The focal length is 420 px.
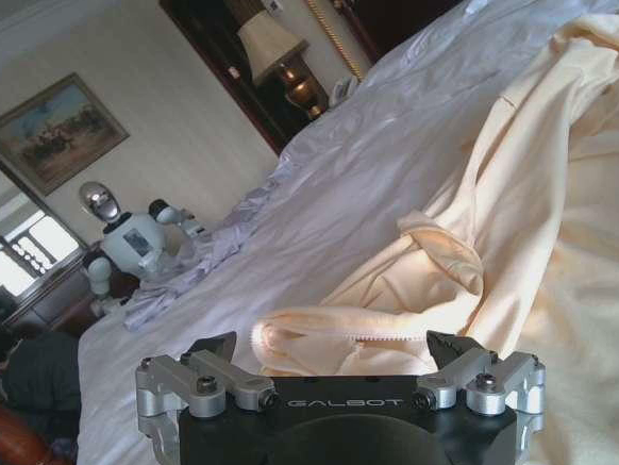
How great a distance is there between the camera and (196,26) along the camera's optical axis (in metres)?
3.67

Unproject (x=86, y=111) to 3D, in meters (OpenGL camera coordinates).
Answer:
(-1.770, 0.963, -3.340)

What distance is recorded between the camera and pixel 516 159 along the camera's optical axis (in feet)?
1.45

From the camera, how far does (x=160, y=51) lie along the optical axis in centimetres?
364.6

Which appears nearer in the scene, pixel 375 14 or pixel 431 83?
pixel 431 83

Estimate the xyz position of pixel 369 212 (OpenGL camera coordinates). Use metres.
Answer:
(0.104, 0.035, -0.728)

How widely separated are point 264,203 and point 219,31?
2.99 meters

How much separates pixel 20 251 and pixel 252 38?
7.388ft

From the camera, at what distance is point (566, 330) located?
0.29m

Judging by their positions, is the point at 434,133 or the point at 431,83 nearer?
the point at 434,133

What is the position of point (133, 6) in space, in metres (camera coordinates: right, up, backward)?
(-1.485, 1.904, -3.565)

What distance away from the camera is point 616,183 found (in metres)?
0.35

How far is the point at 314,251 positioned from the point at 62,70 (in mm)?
3451

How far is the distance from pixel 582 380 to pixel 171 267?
125.1 centimetres

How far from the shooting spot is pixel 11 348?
103.00 inches

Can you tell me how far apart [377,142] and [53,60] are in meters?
3.29

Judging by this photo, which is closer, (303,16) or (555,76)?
(555,76)

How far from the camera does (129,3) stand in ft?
11.64

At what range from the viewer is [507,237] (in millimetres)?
388

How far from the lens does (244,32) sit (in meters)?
2.64

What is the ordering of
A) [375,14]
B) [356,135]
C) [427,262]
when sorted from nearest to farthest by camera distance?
[427,262], [356,135], [375,14]

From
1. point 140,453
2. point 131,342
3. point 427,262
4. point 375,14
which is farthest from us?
point 375,14

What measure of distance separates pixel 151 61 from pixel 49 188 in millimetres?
1364
